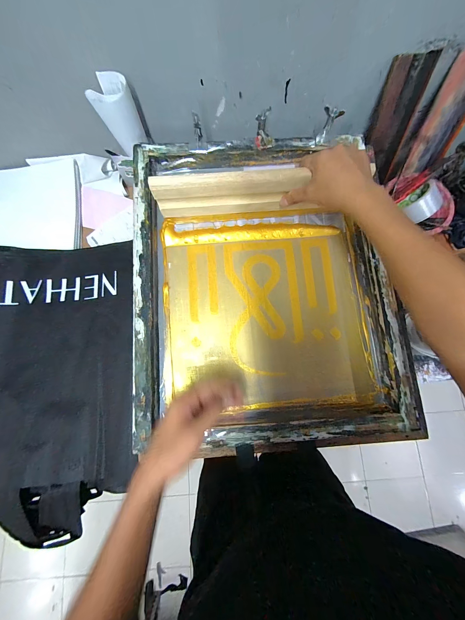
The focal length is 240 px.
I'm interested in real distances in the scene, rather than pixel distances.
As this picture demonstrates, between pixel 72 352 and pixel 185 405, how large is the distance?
0.411 meters

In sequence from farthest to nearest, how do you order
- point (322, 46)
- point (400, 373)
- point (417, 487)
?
point (417, 487), point (322, 46), point (400, 373)

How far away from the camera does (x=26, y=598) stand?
1220mm

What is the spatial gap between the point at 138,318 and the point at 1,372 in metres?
0.406

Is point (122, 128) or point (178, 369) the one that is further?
point (122, 128)

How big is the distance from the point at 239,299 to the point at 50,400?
469mm

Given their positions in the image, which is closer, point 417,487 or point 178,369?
point 178,369

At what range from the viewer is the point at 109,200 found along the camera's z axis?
2.113ft

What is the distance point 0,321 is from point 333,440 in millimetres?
758

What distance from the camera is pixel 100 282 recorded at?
0.563 meters

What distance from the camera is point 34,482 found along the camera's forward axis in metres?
0.468

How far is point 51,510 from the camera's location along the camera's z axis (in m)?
0.469

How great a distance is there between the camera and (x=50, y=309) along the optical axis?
57.1 cm

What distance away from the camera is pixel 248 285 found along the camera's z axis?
46.0 centimetres

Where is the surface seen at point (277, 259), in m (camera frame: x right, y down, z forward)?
(0.088, -0.101, 0.469)

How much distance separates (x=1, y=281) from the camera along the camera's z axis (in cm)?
56.3

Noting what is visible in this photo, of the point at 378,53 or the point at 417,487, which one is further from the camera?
the point at 417,487

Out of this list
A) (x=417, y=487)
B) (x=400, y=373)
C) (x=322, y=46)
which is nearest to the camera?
(x=400, y=373)

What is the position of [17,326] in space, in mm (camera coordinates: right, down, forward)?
(-506, 38, 559)

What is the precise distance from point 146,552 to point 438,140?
3.134 ft

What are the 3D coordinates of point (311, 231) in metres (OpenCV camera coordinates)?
(0.160, -0.160, 0.480)

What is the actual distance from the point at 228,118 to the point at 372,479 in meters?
1.641

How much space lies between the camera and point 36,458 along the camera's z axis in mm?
492
